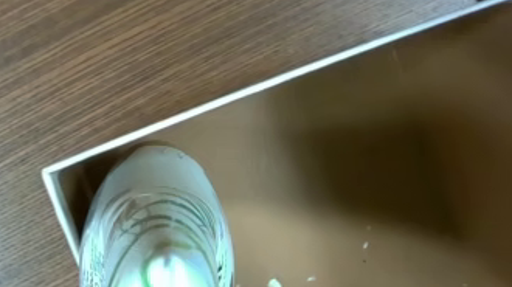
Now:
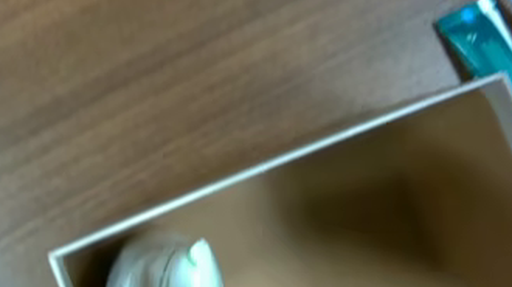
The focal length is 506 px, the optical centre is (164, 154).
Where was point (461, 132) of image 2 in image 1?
[486, 55]
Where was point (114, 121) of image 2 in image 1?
[111, 43]
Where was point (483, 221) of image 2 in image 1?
[499, 152]
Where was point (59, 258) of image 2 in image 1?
[53, 174]
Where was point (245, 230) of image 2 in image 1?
[248, 161]
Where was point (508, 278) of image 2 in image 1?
out of view
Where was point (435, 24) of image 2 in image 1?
out of view
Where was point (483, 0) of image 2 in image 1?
out of view
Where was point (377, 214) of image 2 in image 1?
[386, 147]
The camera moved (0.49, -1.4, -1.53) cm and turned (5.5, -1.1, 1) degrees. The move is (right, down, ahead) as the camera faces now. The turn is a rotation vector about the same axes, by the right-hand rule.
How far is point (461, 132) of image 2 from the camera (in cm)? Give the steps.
Match in image 1: (486, 55)
Lens distortion: small
Without the rotation = (486, 55) rotated by (-5.5, 1.1, -1) degrees = (494, 98)
Disparity in y = 98 - 132 = -34 px
Pixels from centre = 98 - 154 = -56 px
Depth = (focal length · move down - pixels from centre · move ahead) / disparity = (506 · (-1.4) - (-56) · (-1.53)) / (-34) = (-708.4 - 85.68) / (-34) = -794.08 / (-34) = 23.4 cm
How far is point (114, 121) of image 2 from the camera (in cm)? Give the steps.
Match in image 1: (111, 43)
Lens distortion: small
Without the rotation = (111, 43) rotated by (-5.5, 1.1, -1) degrees = (120, 94)
Disparity in y = 94 - 121 = -27 px
Pixels from centre = 94 - 154 = -60 px
Depth = (focal length · move down - pixels from centre · move ahead) / disparity = (506 · (-1.4) - (-60) · (-1.53)) / (-27) = (-708.4 - 91.8) / (-27) = -800.2 / (-27) = 29.6 cm
